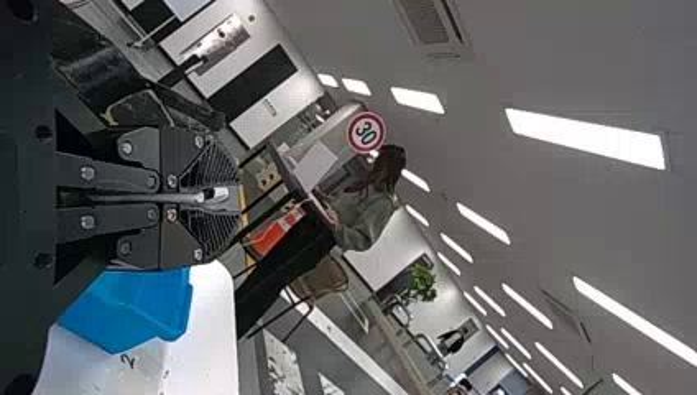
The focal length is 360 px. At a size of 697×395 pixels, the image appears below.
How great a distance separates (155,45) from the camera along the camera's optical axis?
6.217m

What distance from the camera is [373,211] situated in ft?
7.034

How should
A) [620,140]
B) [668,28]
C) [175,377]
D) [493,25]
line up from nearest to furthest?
[175,377]
[668,28]
[620,140]
[493,25]

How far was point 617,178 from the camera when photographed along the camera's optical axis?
259.0 cm

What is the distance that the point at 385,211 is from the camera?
7.212 ft

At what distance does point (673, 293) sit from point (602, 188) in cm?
104.6

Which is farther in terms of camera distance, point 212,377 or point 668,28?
point 668,28

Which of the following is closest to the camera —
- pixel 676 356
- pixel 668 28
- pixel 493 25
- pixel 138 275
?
pixel 138 275

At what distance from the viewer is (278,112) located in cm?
709.2

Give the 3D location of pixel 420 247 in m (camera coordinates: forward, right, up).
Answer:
(7.900, 1.472, -1.142)

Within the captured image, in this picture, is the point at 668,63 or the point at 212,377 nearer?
the point at 212,377

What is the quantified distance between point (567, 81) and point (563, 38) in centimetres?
31.4

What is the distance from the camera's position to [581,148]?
2.542 metres

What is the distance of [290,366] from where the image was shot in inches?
106.61

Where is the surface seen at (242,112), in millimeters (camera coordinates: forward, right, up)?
(6897, -2148, 1613)

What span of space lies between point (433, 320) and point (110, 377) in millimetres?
7795

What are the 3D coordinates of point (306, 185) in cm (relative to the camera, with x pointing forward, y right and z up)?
(184.4, -24.1, 5.6)

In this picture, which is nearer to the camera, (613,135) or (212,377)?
(212,377)

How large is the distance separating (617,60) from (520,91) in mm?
885

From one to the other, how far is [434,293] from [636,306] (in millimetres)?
4493

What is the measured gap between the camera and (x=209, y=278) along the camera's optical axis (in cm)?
74.4

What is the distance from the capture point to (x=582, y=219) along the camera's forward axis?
10.686 ft

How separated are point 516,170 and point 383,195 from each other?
6.769 ft
